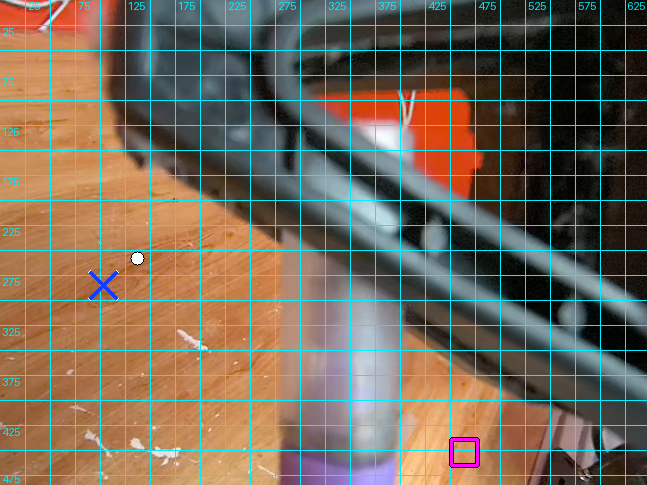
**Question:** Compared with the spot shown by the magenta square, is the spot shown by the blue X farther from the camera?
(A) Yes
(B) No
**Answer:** B

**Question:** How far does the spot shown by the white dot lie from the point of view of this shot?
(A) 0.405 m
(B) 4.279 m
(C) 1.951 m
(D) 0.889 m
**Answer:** A

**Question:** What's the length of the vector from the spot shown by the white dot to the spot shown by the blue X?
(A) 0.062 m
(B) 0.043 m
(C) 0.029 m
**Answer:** B

